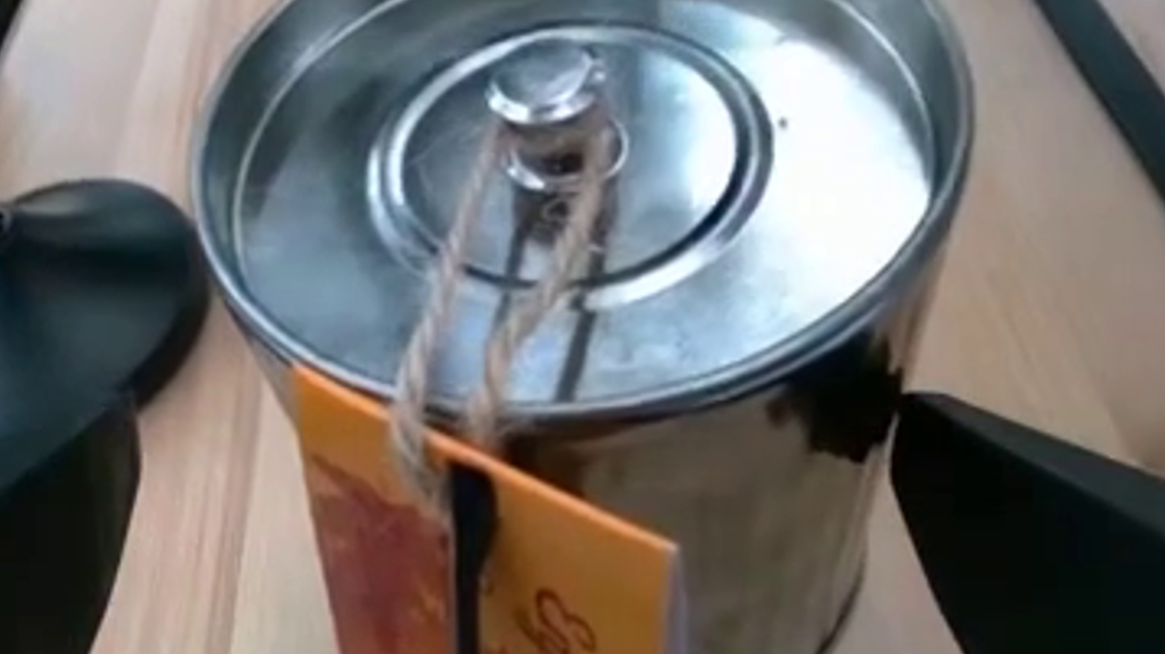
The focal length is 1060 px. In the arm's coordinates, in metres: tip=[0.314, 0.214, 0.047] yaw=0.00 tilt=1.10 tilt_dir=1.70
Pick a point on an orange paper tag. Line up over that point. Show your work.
Orange paper tag: at (496, 636)
Spot straight below the gripper: (530, 436)
Error right in the picture ≈ -0.003 m
Error up in the picture ≈ -0.026 m
Picture right, in the arm's axes = (cos(yaw), sin(yaw)) = (cos(0.00), sin(0.00)) = (1.000, 0.000)
Picture up, in the arm's axes = (-sin(yaw), cos(yaw)) = (0.000, 1.000)
Move = error right × picture right + error up × picture up = -0.003 × (1.000, 0.000) + (-0.026) × (0.000, 1.000) = (-0.003, -0.026) m
Target = tip + move = (0.314, 0.214) + (-0.003, -0.026) = (0.311, 0.188) m
Length of the move = √((-0.003)² + (-0.026)²) = 0.026 m
Already lined up (within 0.02 m)? 0.026 ≥ 0.02, so no
